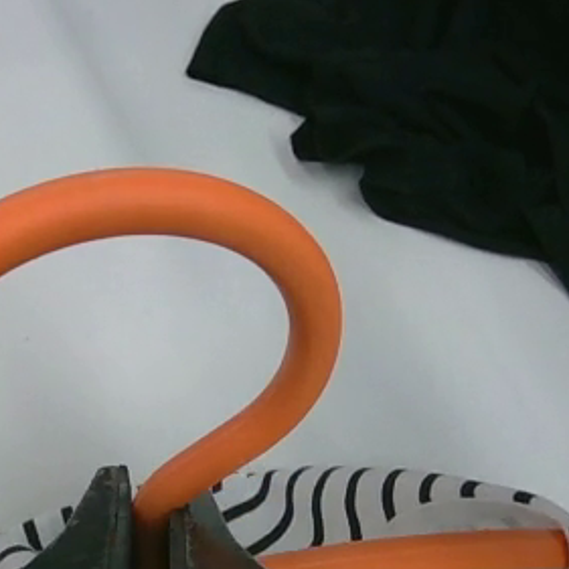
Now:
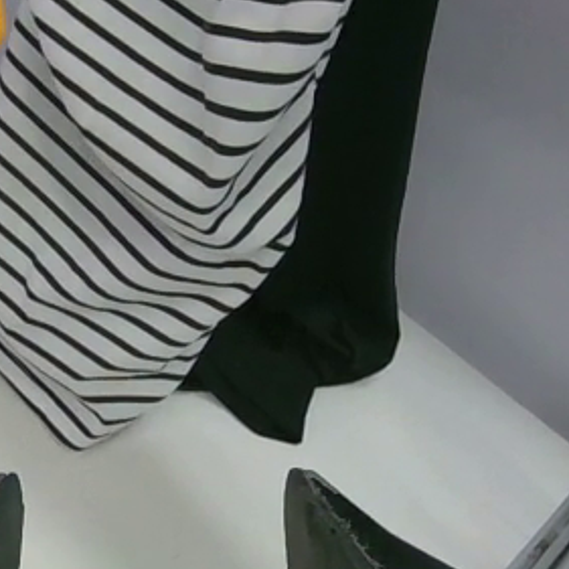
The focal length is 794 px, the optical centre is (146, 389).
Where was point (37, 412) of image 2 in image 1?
hidden
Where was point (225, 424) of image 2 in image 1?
[561, 315]
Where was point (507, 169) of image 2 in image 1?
out of view
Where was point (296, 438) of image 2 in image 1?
out of view
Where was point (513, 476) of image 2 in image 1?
out of view
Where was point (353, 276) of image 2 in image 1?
out of view
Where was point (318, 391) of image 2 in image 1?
out of view
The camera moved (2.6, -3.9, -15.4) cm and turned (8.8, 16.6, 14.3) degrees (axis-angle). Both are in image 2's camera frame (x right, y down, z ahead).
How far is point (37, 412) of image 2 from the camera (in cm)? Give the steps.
Match in image 1: hidden, so can't triangulate
Depth ≈ 63.1 cm
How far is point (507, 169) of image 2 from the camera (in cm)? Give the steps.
Match in image 1: out of view, so can't triangulate
Depth ≈ 70.3 cm
